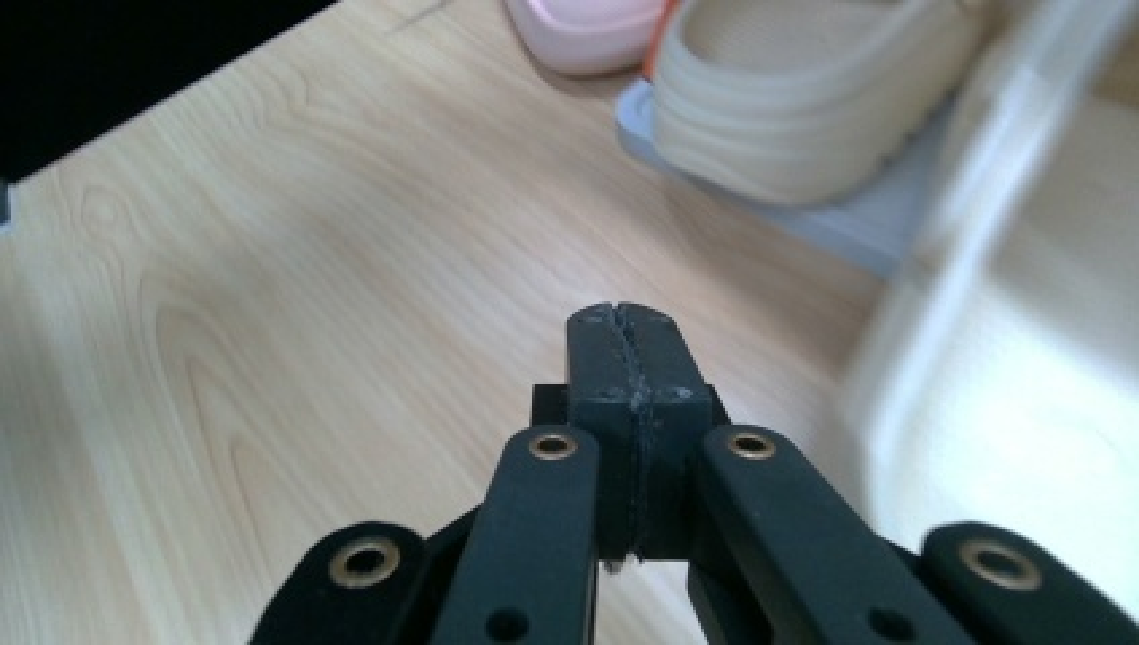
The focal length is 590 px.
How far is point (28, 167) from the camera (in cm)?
34.7
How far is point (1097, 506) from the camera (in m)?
0.151
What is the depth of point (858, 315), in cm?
19.4
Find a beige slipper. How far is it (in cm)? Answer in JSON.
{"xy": [807, 92], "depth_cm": 17.2}
